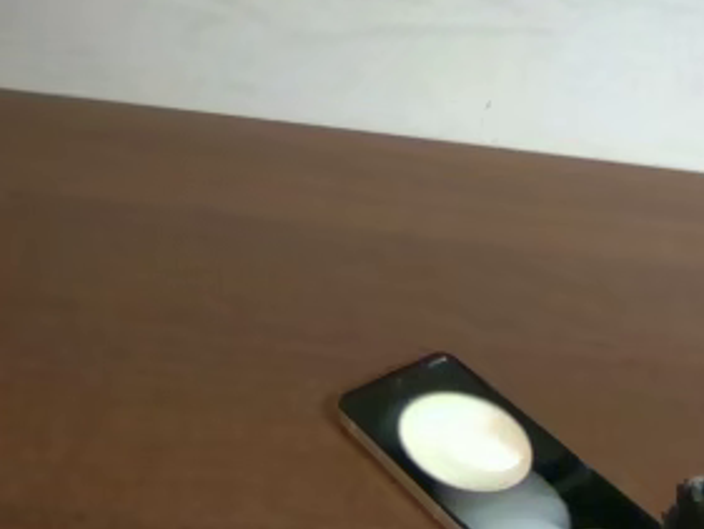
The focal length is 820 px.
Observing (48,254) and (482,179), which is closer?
(48,254)

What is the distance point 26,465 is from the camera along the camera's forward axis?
1.031 ft

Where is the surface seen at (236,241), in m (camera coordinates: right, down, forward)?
(-0.068, -0.013, 0.475)

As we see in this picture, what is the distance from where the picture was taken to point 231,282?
1.442 ft

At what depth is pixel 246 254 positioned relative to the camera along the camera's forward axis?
466 mm

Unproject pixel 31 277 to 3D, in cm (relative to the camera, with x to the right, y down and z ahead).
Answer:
(-16.9, 0.7, 41.7)

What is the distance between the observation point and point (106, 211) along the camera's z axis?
0.48 meters

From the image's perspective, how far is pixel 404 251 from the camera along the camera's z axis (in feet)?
1.62

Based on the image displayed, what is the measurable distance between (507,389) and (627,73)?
1.067 ft

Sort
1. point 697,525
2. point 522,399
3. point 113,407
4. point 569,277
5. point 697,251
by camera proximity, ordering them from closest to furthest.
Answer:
point 697,525
point 113,407
point 522,399
point 569,277
point 697,251

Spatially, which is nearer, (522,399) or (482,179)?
(522,399)

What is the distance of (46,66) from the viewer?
0.60 meters

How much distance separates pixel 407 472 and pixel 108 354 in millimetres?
147

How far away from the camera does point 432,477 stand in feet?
1.12

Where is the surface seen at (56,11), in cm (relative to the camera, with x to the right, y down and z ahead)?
(-22.0, -18.8, 58.3)

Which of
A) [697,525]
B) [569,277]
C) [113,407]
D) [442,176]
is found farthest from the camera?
[442,176]

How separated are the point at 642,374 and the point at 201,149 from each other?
32.5cm

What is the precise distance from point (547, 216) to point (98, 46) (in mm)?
351

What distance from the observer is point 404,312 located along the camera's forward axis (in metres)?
0.44

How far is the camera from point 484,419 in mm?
374

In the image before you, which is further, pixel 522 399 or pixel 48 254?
pixel 48 254

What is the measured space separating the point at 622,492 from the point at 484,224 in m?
0.22

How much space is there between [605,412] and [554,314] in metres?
0.08
